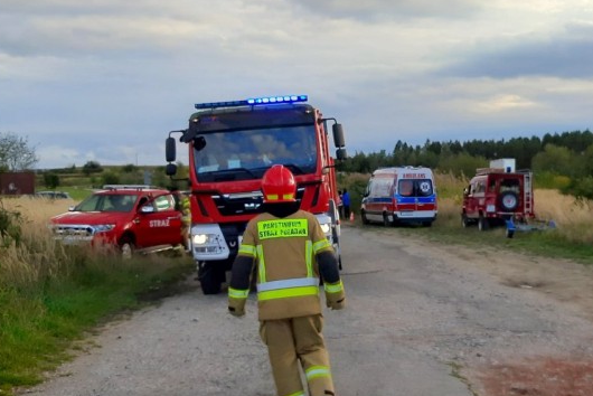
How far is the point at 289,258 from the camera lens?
6.68 metres

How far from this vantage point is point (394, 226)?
38.5 m

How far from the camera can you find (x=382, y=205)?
38.4 meters

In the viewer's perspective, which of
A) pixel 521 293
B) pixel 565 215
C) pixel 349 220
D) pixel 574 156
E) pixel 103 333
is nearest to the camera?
pixel 103 333

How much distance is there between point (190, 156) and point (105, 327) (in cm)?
347

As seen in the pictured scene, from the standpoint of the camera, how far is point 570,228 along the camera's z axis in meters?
25.1

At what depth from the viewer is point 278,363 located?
662 cm

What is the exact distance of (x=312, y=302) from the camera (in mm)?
6641

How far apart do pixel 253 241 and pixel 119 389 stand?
8.40 ft

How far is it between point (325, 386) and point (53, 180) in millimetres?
54434

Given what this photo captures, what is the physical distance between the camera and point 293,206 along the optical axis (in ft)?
22.4

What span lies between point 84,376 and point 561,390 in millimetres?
4633

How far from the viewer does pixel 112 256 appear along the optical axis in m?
18.6

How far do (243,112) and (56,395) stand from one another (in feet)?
25.0

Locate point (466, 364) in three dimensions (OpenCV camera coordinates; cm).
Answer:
(169, 166, 892)

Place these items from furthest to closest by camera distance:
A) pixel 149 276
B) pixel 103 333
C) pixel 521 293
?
pixel 149 276 > pixel 521 293 > pixel 103 333

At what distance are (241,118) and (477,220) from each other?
2086cm

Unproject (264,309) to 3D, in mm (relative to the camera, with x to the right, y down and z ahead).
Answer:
(-233, 818, 6631)

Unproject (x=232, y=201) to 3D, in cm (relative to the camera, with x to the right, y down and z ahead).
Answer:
(-102, 6, 1440)

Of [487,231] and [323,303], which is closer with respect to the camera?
[323,303]

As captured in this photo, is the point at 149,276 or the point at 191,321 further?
the point at 149,276

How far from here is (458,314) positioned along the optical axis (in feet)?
40.0

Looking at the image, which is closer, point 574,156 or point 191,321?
point 191,321
